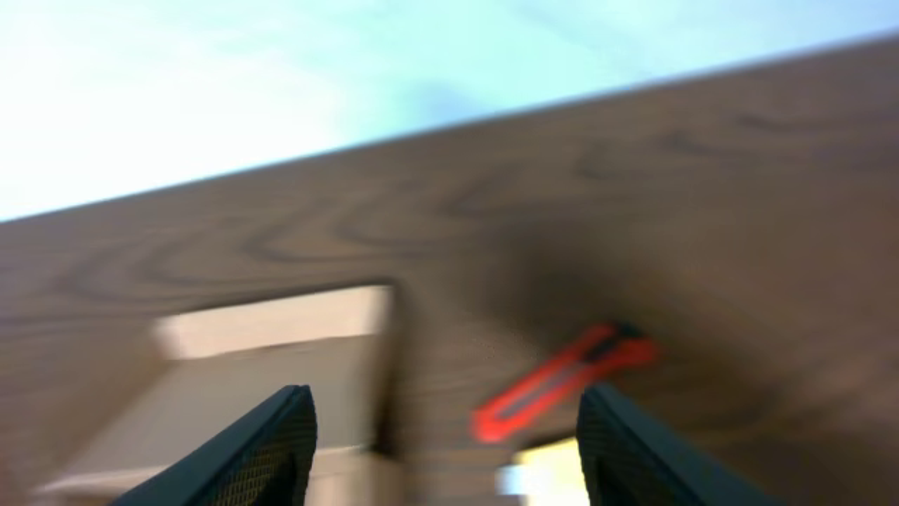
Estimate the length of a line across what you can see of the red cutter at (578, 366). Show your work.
True size ≈ 14.8 cm
Edges: (474, 421), (640, 334)
Size in pixels = √((640 - 474)² + (421 - 334)²) = 187 px
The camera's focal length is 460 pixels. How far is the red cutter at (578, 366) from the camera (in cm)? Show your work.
Depth = focal length × true size / size in pixels = 460 × 14.8 / 187 = 36.4 cm
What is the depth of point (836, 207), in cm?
38.9
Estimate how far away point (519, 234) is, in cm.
42.0
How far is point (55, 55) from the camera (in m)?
0.415
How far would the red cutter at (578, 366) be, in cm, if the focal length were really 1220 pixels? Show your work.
Depth = focal length × true size / size in pixels = 1220 × 14.8 / 187 = 96.6 cm
